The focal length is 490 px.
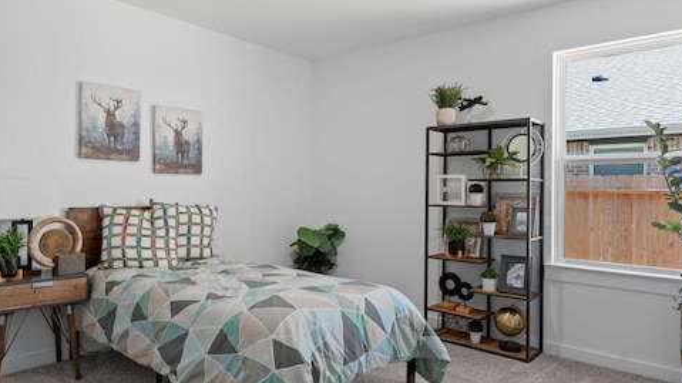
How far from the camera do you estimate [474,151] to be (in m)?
3.88

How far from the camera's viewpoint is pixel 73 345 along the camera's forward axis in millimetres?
3007

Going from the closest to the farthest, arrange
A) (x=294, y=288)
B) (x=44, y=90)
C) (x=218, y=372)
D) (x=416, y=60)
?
(x=218, y=372) → (x=294, y=288) → (x=44, y=90) → (x=416, y=60)

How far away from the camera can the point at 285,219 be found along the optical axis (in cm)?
502

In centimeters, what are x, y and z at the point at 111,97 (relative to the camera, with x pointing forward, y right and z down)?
(358, -172, -71)

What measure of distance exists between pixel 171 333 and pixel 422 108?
3016 millimetres

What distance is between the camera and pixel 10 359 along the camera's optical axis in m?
3.08

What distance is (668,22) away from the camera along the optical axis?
3321 mm

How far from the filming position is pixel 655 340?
3.35 meters

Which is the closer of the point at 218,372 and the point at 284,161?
the point at 218,372

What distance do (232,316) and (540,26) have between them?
3.18 meters

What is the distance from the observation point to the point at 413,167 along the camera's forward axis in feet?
15.0

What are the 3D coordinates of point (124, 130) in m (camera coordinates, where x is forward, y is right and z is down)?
(3.66, -1.66, -0.47)

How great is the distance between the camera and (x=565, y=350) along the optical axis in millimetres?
3692

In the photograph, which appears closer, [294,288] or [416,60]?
[294,288]

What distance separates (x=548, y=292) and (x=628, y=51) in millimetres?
1825

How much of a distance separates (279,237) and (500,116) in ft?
7.80

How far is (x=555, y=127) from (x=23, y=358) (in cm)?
411

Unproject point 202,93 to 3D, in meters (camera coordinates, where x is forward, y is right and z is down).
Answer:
(4.26, -1.23, -0.87)

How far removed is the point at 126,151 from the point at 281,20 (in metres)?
1.66

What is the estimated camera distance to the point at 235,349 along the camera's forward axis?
2126 mm

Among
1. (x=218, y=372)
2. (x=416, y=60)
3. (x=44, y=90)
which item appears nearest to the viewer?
(x=218, y=372)

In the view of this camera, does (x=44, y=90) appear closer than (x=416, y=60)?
Yes
